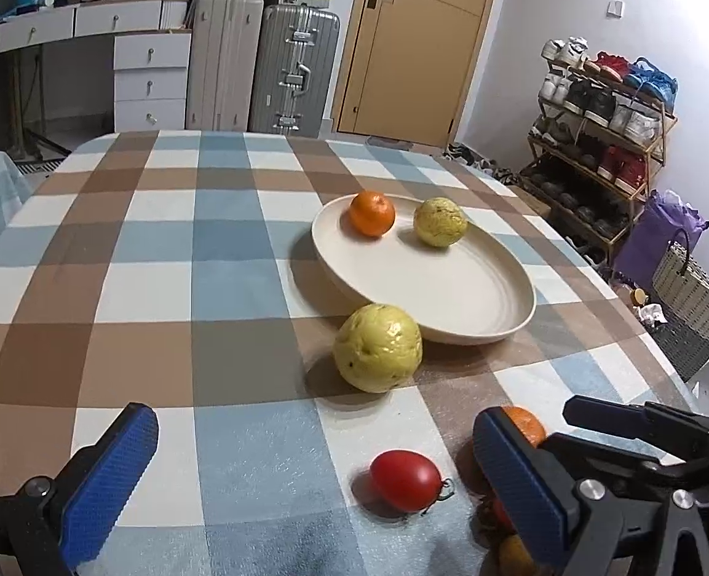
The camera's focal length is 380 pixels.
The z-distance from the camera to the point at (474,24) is 7.8 feet.
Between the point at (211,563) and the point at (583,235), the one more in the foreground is the point at (211,563).
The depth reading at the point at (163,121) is 5.9 feet.
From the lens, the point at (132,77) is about 5.1 feet away.
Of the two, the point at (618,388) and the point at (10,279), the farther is the point at (618,388).
